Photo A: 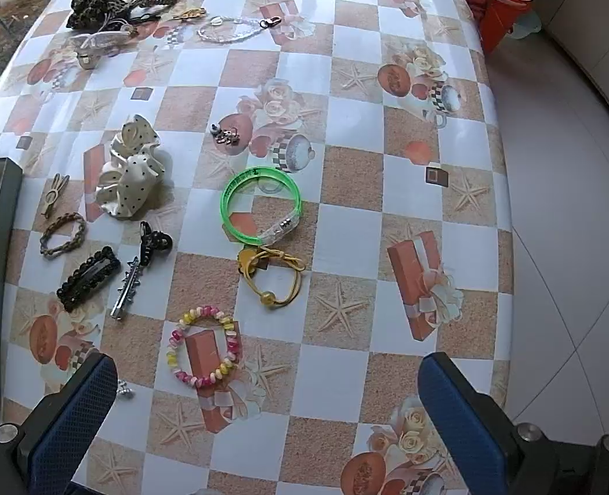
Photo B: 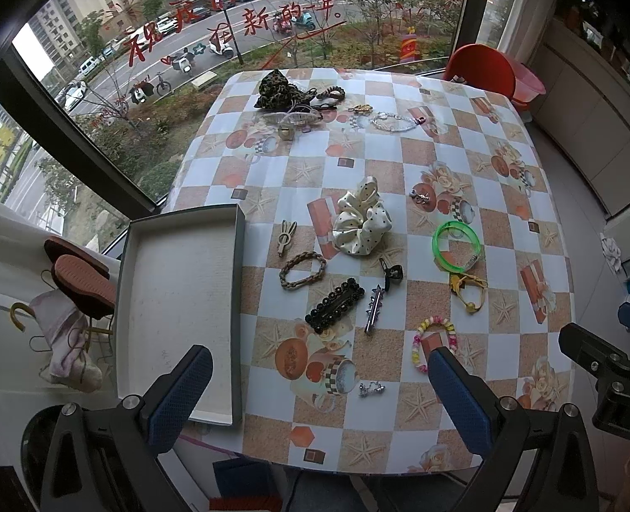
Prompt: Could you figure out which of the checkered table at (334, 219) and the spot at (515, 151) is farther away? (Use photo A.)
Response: The more distant is the spot at (515, 151).

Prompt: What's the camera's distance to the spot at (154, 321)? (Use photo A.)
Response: It's about 30.8 cm away.

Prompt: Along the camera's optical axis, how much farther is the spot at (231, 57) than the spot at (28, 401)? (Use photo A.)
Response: That's about 11.7 cm.

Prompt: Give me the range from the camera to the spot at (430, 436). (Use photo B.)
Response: That's 24.7 cm.

